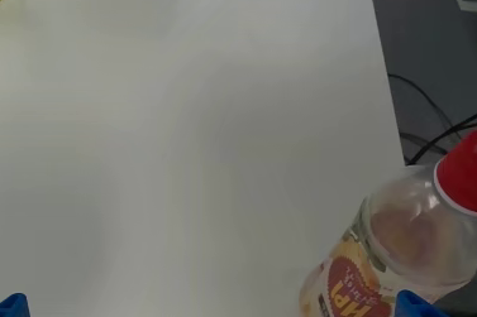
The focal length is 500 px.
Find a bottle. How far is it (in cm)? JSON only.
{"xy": [432, 234], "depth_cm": 23.5}
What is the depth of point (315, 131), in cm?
48.3
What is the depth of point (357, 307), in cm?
29.9
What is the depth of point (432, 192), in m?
0.234
